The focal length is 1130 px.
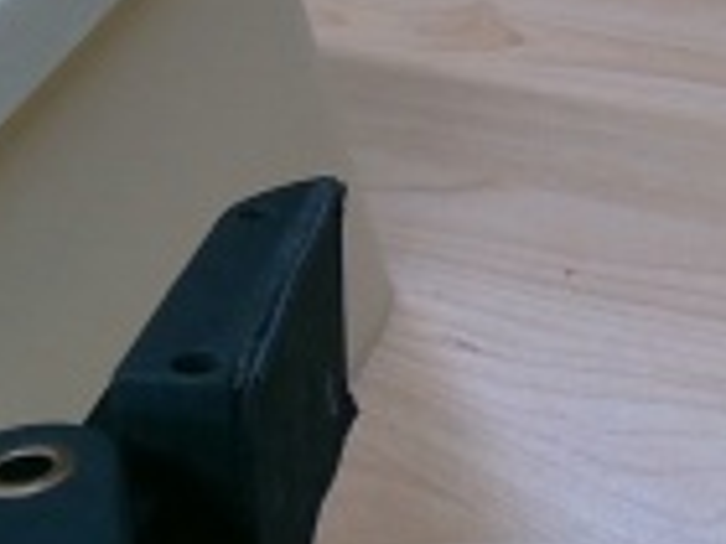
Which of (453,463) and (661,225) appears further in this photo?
(661,225)

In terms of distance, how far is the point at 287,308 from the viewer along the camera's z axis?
85 millimetres

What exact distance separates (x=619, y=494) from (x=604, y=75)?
144 millimetres

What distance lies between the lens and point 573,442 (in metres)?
0.26

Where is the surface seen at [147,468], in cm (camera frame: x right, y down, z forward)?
(-1.3, 1.2, 7.5)

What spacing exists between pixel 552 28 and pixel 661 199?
0.09m

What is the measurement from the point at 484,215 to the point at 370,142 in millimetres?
52

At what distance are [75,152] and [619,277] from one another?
0.500ft

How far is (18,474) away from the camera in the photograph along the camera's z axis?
7.3 cm

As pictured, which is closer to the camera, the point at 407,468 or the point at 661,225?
the point at 407,468

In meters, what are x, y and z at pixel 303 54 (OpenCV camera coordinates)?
(-0.012, -0.046, 0.240)

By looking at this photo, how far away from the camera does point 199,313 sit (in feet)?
0.27

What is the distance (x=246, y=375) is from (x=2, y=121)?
117mm

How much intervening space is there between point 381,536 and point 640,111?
0.485 ft

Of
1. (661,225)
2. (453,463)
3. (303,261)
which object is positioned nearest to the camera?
(303,261)

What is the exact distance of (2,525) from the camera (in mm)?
66

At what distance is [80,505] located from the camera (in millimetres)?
67

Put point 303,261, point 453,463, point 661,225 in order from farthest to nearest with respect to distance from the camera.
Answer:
point 661,225 > point 453,463 > point 303,261

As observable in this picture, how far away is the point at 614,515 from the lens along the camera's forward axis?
0.819 ft

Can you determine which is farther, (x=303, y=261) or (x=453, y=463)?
(x=453, y=463)

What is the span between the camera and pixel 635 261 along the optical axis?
29.3 centimetres

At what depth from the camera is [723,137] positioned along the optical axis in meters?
0.31

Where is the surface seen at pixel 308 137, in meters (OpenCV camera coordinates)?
(-0.011, -0.030, 0.251)
